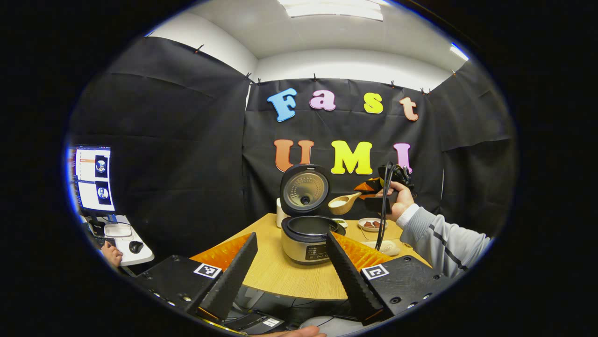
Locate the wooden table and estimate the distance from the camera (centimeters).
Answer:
(275, 276), 36.5 centimeters

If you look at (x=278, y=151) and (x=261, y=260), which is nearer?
(x=261, y=260)

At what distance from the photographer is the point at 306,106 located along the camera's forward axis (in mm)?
1201

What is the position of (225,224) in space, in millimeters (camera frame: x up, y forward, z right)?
(-476, 1004, -570)

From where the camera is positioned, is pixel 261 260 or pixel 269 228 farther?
pixel 269 228

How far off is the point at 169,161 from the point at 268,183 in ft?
2.573

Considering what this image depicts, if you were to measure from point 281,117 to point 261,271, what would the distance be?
48.77 inches

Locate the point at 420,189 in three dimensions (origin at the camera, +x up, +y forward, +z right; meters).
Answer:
(-0.186, 0.987, 1.097)

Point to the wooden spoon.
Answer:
(343, 202)

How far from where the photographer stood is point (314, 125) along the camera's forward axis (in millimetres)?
1209

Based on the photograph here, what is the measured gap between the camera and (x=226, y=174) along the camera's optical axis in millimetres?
1036

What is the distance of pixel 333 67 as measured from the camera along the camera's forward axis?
4.877ft

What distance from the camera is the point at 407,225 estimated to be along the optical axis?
23.8cm

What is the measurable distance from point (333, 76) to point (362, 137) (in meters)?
0.762

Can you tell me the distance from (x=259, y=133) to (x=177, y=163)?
2.417ft

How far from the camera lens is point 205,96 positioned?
763 mm

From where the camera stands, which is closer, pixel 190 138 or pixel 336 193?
pixel 190 138

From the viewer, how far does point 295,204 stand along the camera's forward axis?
63.3 centimetres

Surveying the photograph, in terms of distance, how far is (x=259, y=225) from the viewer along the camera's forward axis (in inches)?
32.50
